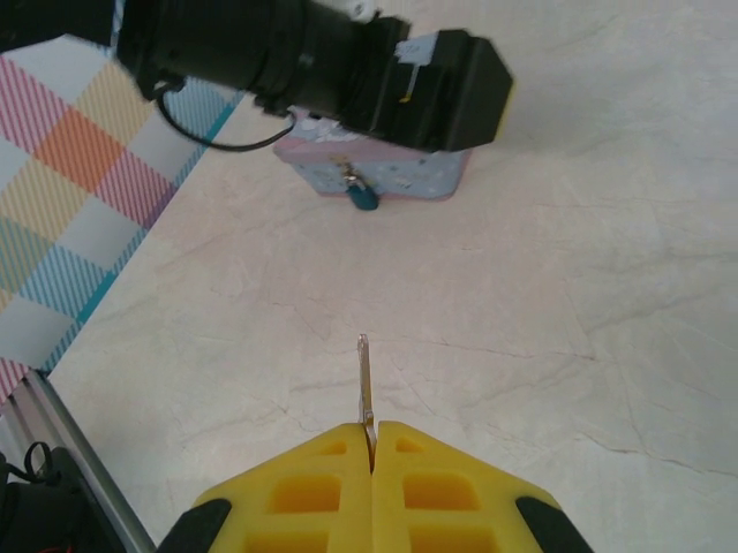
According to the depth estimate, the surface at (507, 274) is thirty-three centimetres from the camera.
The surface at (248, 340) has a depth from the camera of forty-four centimetres.
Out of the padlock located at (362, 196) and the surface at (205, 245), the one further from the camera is the surface at (205, 245).
